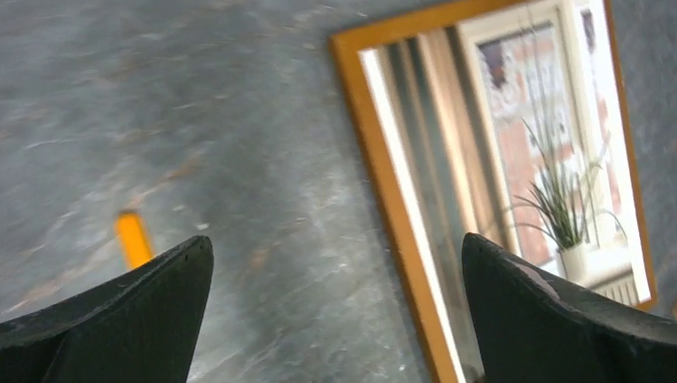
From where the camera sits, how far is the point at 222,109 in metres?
0.353

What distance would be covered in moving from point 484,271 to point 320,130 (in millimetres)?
280

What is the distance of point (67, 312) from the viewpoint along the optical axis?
0.083 m

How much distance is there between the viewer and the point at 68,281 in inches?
12.89

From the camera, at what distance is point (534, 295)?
0.091 m

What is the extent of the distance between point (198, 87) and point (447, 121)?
0.235 metres

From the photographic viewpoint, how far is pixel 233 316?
380 mm

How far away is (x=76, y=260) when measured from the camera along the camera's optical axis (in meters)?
0.327

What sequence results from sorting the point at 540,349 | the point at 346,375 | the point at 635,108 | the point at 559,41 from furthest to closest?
the point at 635,108, the point at 559,41, the point at 346,375, the point at 540,349

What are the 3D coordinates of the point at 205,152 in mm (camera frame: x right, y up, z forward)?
(-109, 32, 353)

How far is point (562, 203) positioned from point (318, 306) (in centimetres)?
31.2

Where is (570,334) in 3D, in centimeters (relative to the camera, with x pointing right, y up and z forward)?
(4.2, -2.6, 7.8)

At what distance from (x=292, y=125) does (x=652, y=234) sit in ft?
1.732

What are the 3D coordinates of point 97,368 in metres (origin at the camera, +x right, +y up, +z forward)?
(-0.044, -0.032, 0.079)

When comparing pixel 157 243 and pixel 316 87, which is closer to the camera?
pixel 157 243

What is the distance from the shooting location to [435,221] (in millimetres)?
439

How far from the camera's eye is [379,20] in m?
0.394

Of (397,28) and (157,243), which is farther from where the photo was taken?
(397,28)

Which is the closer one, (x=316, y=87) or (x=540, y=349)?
(x=540, y=349)

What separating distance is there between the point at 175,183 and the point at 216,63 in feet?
0.335

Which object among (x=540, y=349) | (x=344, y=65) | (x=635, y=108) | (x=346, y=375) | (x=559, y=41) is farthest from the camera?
(x=635, y=108)

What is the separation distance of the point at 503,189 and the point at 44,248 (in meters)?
0.427

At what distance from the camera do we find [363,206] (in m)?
0.413
